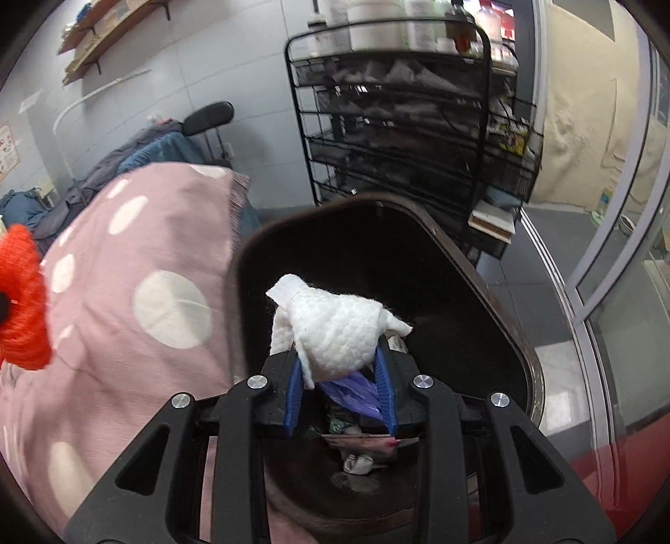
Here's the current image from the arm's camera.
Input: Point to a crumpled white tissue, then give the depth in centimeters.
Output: <335, 330>, 10.1 cm
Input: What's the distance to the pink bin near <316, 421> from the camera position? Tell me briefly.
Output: I can't spot any pink bin.
